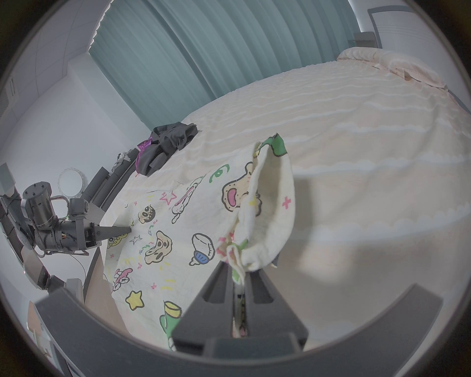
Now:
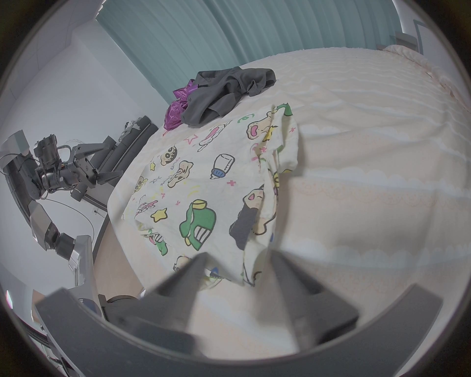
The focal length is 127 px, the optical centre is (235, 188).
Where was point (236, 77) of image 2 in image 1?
[168, 137]
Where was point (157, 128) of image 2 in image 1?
hidden
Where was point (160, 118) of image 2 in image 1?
hidden
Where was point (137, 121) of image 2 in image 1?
[128, 152]
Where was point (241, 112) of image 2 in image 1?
[164, 168]
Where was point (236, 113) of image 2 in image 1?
[163, 168]
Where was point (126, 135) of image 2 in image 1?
[118, 166]
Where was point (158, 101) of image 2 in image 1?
[146, 135]
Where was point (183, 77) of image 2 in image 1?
[166, 113]
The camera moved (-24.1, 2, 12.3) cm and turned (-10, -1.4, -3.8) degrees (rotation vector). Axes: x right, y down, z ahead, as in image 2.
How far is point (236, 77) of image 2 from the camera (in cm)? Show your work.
Same point in image 1: (168, 137)
Lens distortion: too large to triangulate
Estimated depth ≈ 28.9 cm
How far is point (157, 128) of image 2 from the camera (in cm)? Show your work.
Same point in image 1: hidden, so can't triangulate
Estimated depth ≈ 183.5 cm
